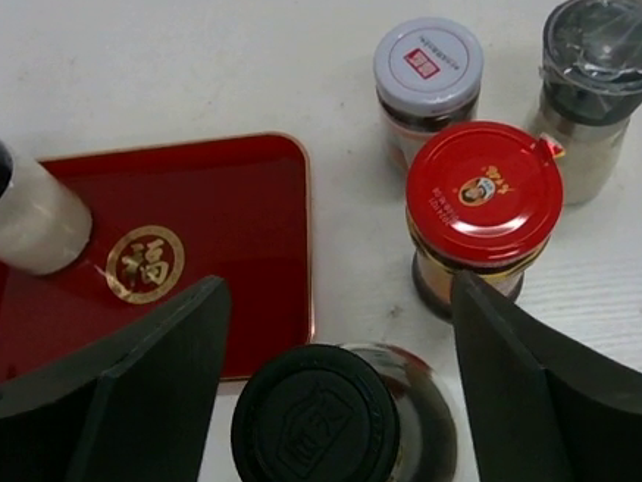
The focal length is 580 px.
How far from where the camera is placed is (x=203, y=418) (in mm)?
128

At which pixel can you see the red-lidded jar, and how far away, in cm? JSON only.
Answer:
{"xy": [484, 209], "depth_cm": 23.4}

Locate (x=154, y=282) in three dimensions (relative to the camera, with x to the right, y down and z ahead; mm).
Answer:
(-111, 28, 397)

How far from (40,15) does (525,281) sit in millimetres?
463

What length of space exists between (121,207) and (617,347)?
34.2cm

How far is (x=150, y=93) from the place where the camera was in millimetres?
459

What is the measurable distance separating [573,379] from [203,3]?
482 millimetres

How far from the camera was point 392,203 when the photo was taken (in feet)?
1.28

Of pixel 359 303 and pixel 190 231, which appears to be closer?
pixel 359 303

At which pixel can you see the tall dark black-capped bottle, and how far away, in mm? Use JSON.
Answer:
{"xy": [338, 441], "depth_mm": 105}

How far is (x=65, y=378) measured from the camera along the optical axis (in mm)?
85

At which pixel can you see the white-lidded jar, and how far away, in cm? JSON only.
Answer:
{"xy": [428, 74], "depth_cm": 31.0}

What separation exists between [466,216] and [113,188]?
11.39 inches

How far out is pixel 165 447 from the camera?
10.4 cm

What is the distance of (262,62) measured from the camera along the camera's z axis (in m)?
0.45

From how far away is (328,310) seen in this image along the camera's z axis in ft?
1.22

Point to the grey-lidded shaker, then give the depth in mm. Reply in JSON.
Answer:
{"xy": [606, 75], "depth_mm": 253}

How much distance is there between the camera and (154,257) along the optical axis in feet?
1.33

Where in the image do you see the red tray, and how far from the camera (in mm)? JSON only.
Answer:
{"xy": [225, 237], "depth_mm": 401}

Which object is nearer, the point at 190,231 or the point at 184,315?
the point at 184,315

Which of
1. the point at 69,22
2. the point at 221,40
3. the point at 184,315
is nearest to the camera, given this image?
the point at 184,315

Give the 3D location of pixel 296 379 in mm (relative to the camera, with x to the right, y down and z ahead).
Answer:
(-5, 26, 110)
